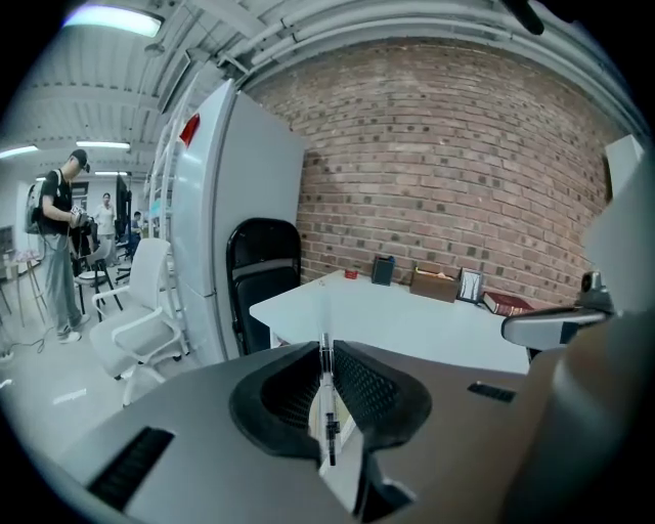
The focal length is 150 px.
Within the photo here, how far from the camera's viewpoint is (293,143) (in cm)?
72.0

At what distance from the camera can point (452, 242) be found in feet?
2.042

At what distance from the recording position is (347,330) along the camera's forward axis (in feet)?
1.175

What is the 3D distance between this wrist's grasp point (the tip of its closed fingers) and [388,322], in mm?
354

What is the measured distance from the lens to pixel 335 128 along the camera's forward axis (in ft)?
2.574

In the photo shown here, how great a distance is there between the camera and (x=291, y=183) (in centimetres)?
79.5

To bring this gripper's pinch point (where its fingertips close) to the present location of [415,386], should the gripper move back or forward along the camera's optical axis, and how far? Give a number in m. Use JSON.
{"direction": "back", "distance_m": 0.065}

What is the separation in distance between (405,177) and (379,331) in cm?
72.8

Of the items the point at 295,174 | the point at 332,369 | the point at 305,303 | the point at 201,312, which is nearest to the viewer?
the point at 332,369

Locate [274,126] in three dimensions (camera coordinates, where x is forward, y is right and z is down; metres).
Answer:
(0.581, -0.253, -0.657)

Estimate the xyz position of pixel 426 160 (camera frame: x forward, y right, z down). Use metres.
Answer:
(0.611, 0.492, -0.513)

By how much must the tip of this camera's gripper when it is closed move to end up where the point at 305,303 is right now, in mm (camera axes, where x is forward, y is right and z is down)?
(354, -75, 72)

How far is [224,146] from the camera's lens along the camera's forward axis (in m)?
0.427

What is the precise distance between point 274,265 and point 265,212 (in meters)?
0.275

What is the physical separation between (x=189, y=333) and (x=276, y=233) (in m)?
0.839

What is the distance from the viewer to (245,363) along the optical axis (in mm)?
65

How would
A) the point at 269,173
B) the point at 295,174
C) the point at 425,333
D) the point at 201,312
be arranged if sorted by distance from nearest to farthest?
the point at 425,333 < the point at 201,312 < the point at 269,173 < the point at 295,174

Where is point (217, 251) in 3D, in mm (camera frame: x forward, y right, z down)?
(512, -414, -44)

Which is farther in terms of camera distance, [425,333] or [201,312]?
[201,312]

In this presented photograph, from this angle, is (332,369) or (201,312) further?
(201,312)

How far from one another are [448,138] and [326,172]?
2.292 feet

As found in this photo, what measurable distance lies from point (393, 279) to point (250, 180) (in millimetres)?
831

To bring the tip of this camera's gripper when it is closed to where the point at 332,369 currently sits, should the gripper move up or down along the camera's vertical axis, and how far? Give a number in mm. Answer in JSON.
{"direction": "down", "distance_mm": 25}

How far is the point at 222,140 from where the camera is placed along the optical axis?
41.1 centimetres

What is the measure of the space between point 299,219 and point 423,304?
0.847 meters

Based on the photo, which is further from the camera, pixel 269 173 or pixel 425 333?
pixel 269 173

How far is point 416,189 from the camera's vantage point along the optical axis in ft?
2.179
